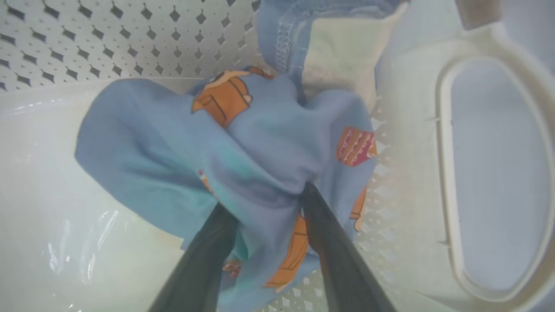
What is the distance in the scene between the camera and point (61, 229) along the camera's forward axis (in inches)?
6.36

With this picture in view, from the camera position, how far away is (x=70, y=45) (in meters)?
0.098

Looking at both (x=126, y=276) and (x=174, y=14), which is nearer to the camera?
(x=174, y=14)

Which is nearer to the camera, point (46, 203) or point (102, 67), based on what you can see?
point (102, 67)

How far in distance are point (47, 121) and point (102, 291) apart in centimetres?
14.1

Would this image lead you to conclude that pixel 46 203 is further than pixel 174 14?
Yes

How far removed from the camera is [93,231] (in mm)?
171

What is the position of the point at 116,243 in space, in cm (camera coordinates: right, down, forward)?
(-13.7, 6.6, 17.7)

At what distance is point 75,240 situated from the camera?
165 mm

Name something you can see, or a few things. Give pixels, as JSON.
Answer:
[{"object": "clothes", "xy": [152, 147]}]

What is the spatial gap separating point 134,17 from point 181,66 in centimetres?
4.1

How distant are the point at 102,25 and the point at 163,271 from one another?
189 mm

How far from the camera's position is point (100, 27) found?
3.71 inches

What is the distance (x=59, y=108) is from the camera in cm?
13.8

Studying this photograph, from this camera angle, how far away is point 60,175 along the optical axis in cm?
16.1

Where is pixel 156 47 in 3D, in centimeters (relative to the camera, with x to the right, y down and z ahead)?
(-6.7, -6.6, 11.5)

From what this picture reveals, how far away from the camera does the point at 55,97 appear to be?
128 mm

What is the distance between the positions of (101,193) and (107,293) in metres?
0.085
